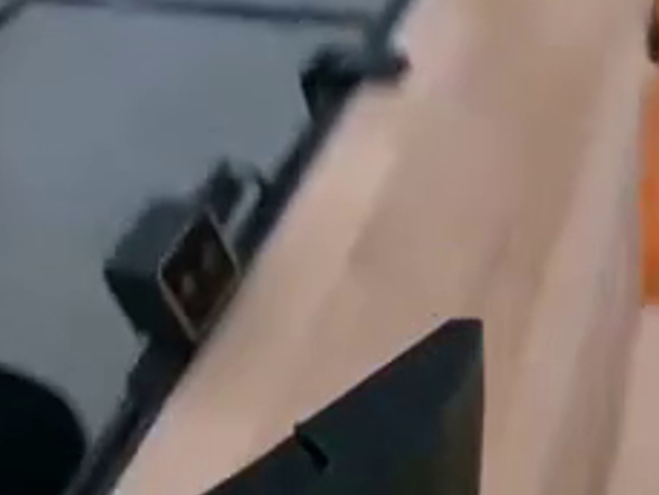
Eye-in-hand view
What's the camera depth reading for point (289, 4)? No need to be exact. 2.34 metres
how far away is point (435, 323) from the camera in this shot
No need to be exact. 0.41 metres
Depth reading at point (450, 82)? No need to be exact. 0.53 metres
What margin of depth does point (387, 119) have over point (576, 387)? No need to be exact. 0.15 metres
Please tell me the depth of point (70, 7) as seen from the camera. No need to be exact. 2.54 metres
